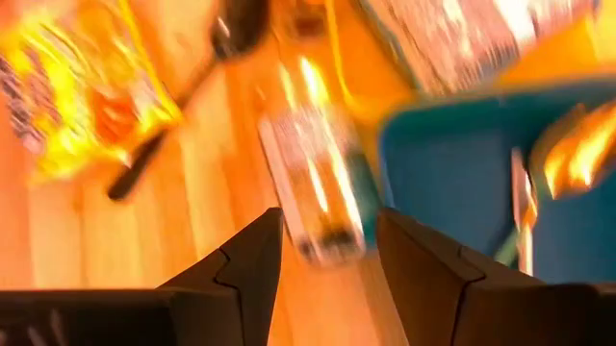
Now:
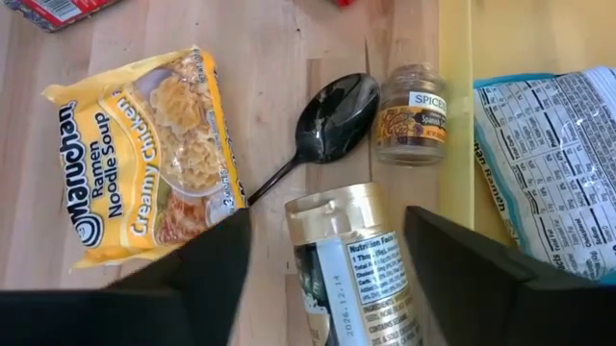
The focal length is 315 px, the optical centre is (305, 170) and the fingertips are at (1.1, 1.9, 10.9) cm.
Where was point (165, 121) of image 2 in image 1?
[84, 39]
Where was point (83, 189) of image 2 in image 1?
[24, 113]
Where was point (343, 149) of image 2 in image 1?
[248, 36]
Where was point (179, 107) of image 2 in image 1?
[95, 24]
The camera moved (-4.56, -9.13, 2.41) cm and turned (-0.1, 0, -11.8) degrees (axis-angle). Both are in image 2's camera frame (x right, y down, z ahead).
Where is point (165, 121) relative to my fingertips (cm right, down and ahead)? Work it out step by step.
Same point in image 1: (84, 39)
Lens distortion: small
Corrected for the turn = (84, 39) rotated by (0.1, 0, 11.8) degrees = (115, -4)
Parallax in y = -4 - 121 = -125 px
Pixels from centre = -4 - 170 = -174 px
Depth = (focal length * move down - pixels from centre * move ahead) / parallax = (315 * (-9.13) - (-174) * 2.41) / (-125) = (-2875.95 - (-419.34)) / (-125) = -2456.61 / (-125) = 19.7 cm
Right of the camera = (x - centre x) * depth / focal length = (165 - 305) * 19.7 / 315 = -8.8 cm
Down from the camera = (y - centre y) * depth / focal length = (121 - 170) * 19.7 / 315 = -3.1 cm
Offset = (right, down, depth) - fingertips = (-8.8, -3.1, 19.7) - (1.1, 1.9, 10.9) = (-9.9, -5.0, 8.8) cm
Between the fingers? no
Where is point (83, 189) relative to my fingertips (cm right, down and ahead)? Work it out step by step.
Same point in image 1: (24, 113)
Lens distortion: small
Corrected for the turn = (24, 113) rotated by (0.1, 0, 11.8) degrees = (42, 56)
Parallax in y = 56 - 189 = -133 px
Pixels from centre = 56 - 170 = -114 px
Depth = (focal length * move down - pixels from centre * move ahead) / parallax = (315 * (-9.13) - (-114) * 2.41) / (-133) = (-2875.95 - (-274.74)) / (-133) = -2601.21 / (-133) = 19.6 cm
Right of the camera ≈ -14.0 cm
Down from the camera ≈ 1.2 cm
Offset = (right, down, depth) - fingertips = (-14.0, 1.2, 19.6) - (1.1, 1.9, 10.9) = (-15.1, -0.7, 8.7) cm
Between the fingers? no
